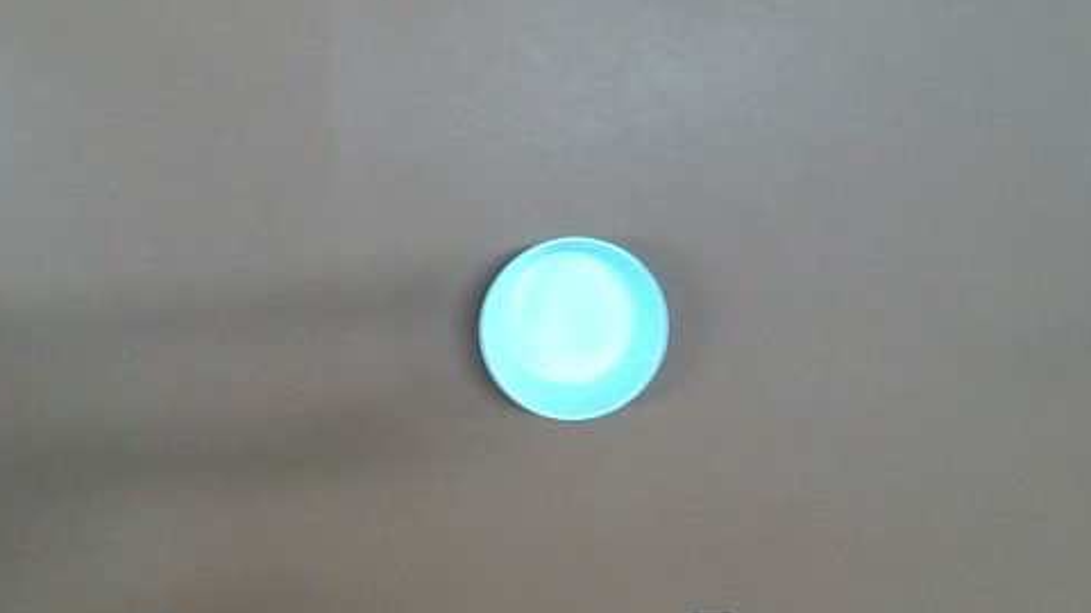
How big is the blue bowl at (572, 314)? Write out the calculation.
True span ≈ 12.6 cm
Edges: (479, 328), (667, 328)
Span in the image = 667 - 479 = 188 px
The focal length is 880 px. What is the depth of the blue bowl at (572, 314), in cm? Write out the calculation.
Depth = focal length · true span / span in the image = 880 · 12.6 / 188 = 59.0 cm
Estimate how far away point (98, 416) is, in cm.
62.0
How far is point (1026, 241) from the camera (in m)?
0.607
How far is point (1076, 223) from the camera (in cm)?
60.5
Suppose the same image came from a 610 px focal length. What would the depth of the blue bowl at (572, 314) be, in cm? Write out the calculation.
Depth = focal length · true span / span in the image = 610 · 12.6 / 188 = 40.9 cm
